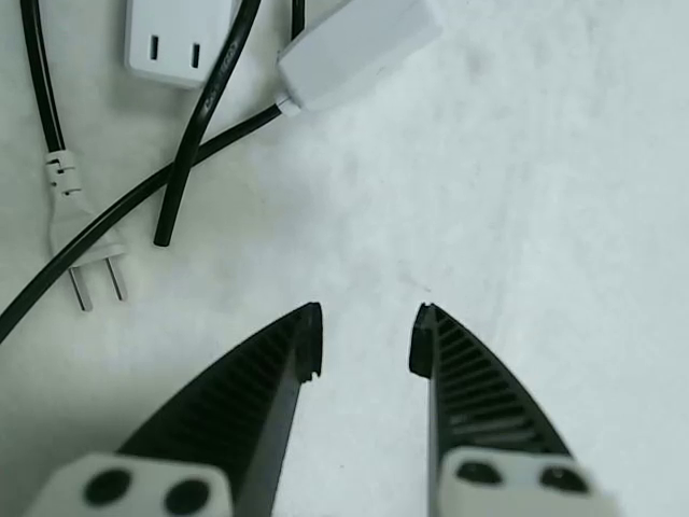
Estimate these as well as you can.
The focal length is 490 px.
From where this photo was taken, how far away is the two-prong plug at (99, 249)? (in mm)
171 millimetres.
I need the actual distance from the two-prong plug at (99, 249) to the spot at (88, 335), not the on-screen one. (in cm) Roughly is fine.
3 centimetres.
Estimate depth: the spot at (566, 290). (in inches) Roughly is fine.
7 inches.
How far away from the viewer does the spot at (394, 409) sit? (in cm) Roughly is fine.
19 centimetres.
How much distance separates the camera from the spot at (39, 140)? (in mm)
166 millimetres.
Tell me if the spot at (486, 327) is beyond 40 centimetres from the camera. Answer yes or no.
No.
